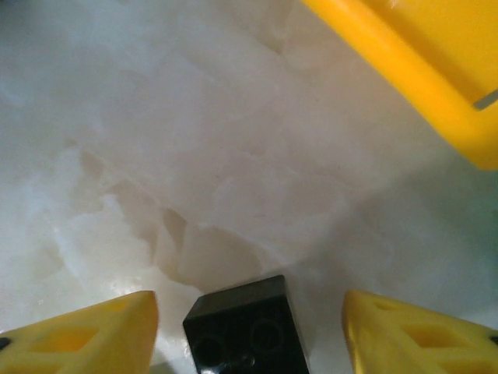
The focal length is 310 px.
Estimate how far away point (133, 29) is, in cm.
10.6
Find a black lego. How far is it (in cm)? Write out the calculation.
Pixel: (247, 335)
Opposite edges: (190, 351), (294, 324)
Size in pixels = sqrt((294 - 190)**2 + (351 - 324)**2) = 107 px
Actual size ~ 3.0 cm
Distance = focal length * actual size / size in pixels = 310 * 3.0 / 107 = 8.7 cm
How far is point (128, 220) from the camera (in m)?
0.109
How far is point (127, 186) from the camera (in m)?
0.108
